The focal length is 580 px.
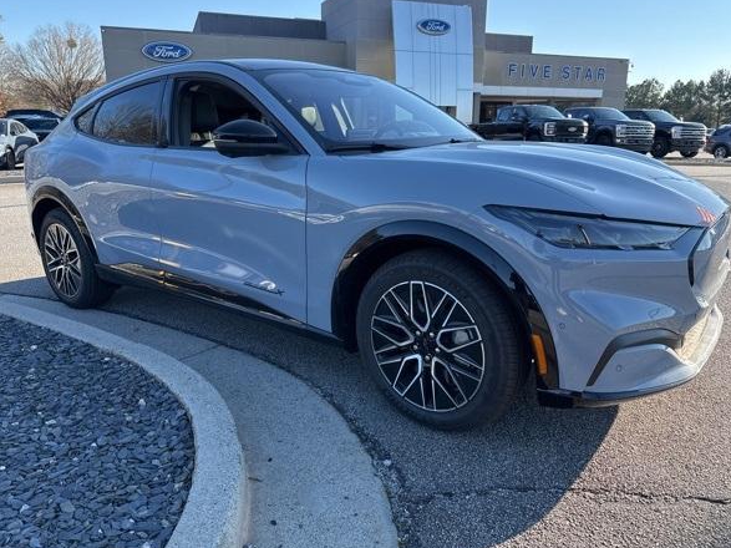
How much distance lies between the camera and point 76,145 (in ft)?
14.4

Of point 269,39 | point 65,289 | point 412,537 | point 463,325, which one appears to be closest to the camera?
point 412,537

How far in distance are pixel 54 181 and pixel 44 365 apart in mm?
1750

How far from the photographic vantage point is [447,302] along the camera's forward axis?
8.43ft

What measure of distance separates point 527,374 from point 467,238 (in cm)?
65

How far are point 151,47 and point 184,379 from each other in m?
35.0

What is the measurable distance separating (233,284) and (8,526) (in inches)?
62.7

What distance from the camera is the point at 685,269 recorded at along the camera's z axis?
2275 millimetres

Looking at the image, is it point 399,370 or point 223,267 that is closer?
point 399,370

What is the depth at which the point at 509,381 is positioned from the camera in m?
2.46

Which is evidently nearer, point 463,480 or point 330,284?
point 463,480

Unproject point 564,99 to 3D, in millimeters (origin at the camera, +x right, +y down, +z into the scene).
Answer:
(15201, -13341, 43626)

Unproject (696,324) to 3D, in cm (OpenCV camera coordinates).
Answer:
(140, 21, 242)

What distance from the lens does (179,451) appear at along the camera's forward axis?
2.49 m

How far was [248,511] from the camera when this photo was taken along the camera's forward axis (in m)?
2.26

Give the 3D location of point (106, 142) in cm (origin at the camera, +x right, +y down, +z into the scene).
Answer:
(-185, -94, 417)

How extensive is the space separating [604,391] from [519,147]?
1381 mm

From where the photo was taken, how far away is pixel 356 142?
121 inches

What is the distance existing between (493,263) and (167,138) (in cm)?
239

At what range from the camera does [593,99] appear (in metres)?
44.4

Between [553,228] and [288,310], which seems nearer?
[553,228]

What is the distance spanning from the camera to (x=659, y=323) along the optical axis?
7.45 ft

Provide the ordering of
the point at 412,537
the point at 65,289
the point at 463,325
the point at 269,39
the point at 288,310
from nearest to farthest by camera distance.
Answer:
the point at 412,537 < the point at 463,325 < the point at 288,310 < the point at 65,289 < the point at 269,39
